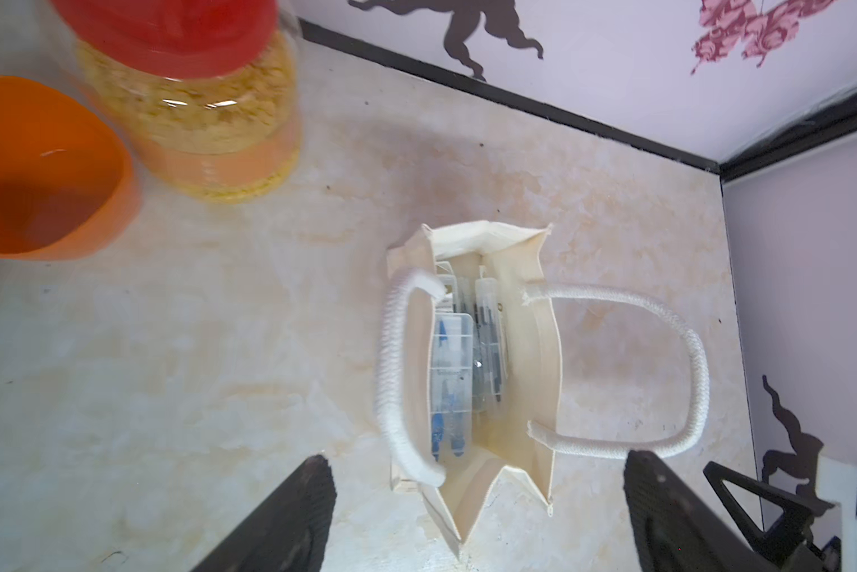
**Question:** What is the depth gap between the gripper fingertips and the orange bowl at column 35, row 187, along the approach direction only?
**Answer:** 241 millimetres

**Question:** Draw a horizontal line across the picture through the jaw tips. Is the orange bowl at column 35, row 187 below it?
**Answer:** No

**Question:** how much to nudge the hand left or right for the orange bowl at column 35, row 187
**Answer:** Left by 360 millimetres

